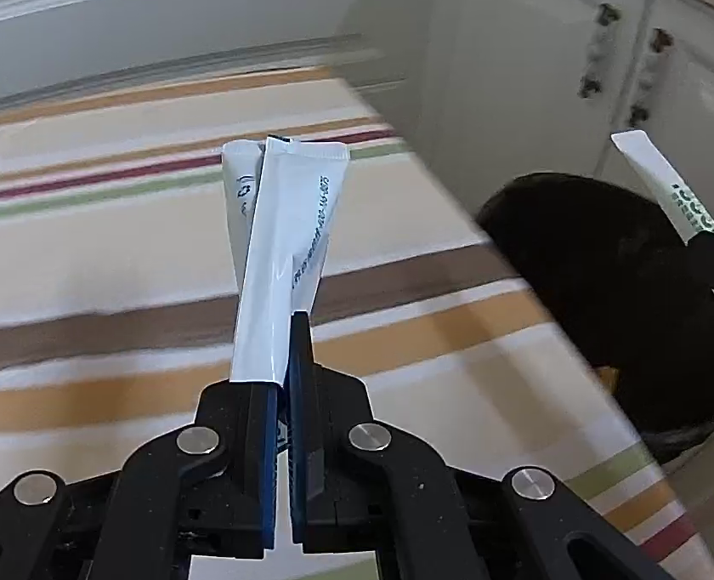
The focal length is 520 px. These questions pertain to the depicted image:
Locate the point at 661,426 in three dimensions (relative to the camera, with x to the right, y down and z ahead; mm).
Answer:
(281, 134, 409)

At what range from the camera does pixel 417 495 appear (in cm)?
7.2

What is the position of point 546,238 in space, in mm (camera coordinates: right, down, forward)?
(187, -45, 487)

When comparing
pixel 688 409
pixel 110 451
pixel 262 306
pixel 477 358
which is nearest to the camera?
pixel 262 306

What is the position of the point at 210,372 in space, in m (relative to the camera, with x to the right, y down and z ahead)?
(-0.061, 0.036, 0.214)

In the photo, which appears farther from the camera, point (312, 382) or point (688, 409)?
point (688, 409)

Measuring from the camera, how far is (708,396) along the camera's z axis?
37.2 cm

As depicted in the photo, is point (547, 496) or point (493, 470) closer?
point (547, 496)

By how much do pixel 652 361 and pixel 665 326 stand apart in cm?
3.7

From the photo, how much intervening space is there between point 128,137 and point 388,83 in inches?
24.29

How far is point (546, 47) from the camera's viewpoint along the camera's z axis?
0.600 meters

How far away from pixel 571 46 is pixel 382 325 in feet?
1.702

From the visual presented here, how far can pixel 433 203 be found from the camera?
0.305 m

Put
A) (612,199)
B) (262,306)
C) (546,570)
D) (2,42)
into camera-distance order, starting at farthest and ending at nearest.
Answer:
(2,42) → (612,199) → (262,306) → (546,570)

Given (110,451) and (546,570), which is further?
(110,451)

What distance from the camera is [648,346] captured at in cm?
46.8

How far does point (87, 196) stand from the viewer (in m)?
0.283

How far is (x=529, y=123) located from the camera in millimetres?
684

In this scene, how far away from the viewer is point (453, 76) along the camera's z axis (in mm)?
795

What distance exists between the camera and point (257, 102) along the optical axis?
37.8cm

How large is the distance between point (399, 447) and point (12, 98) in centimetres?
73.9

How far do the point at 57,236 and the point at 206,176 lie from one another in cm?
10.0

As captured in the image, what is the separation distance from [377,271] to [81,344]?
0.486ft
